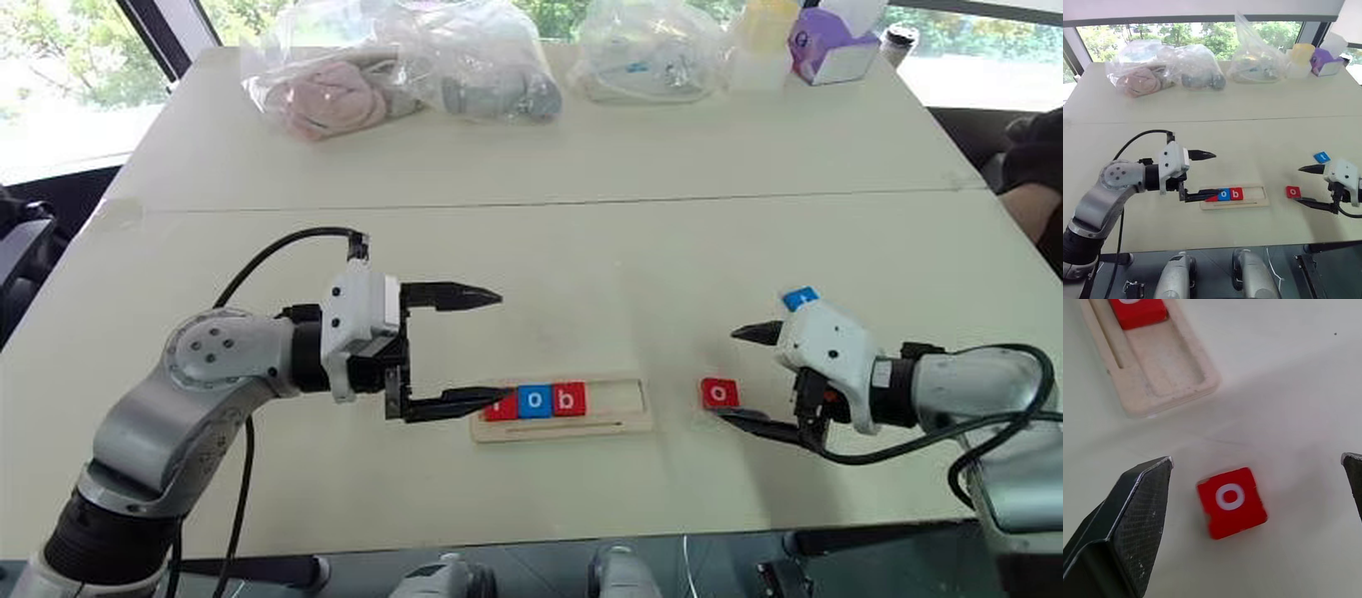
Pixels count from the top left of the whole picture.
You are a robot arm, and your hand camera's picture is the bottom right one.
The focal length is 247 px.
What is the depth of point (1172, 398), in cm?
15.3
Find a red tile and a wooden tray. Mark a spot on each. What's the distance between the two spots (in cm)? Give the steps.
Red tile: pixel (1137, 311), depth ≈ 16.1 cm
Wooden tray: pixel (1159, 367), depth ≈ 15.8 cm
Difference across the image ≈ 4.2 cm
Depth difference = 16.1 − 15.8 = 0.3 cm
Straight-line distance = √(difference across the image² + depth difference²) = √(4.2² + 0.3²) = 4.2 cm
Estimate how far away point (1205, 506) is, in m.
0.125
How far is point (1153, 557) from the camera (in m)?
0.077
